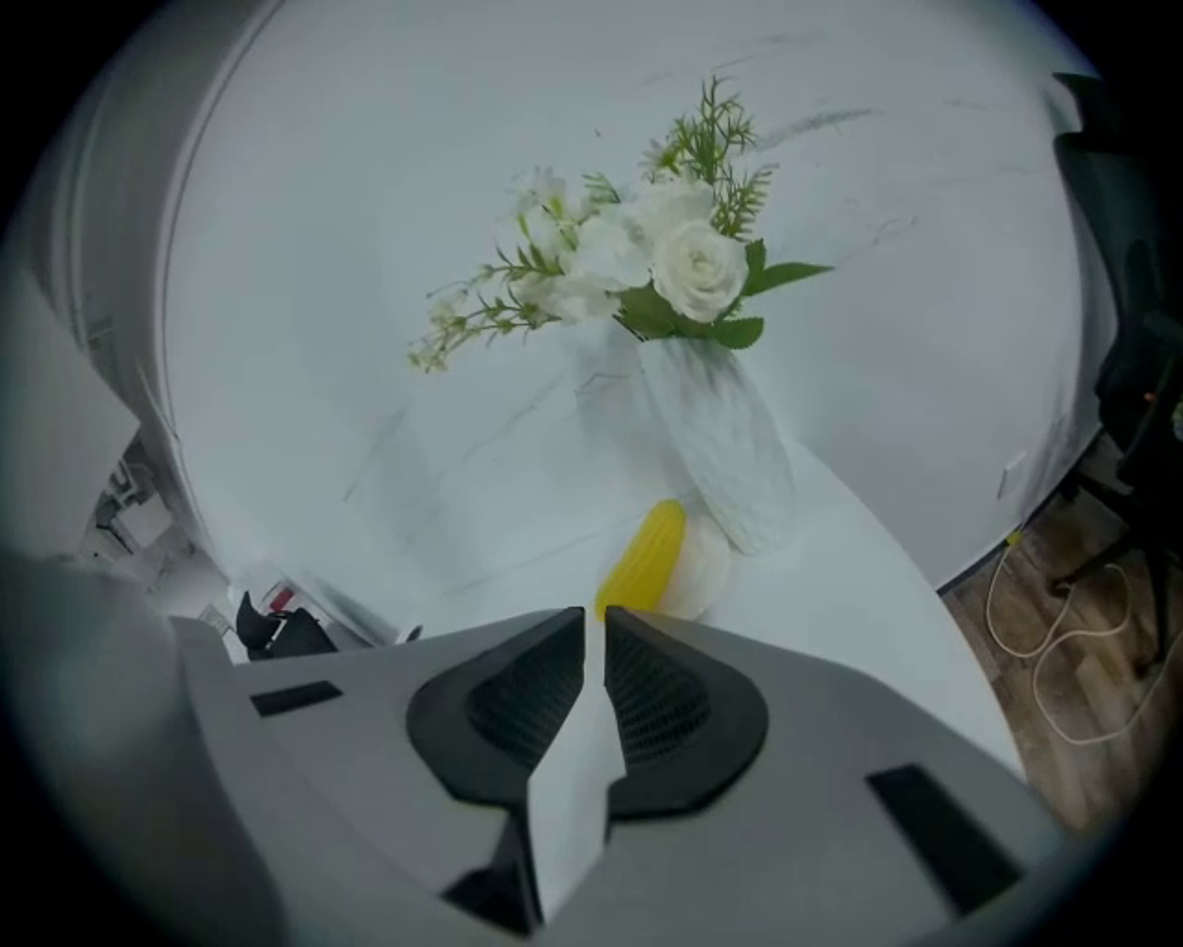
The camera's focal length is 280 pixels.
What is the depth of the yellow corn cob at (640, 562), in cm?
29.0
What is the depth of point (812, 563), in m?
0.195
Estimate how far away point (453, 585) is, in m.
0.566
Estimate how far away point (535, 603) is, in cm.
38.1
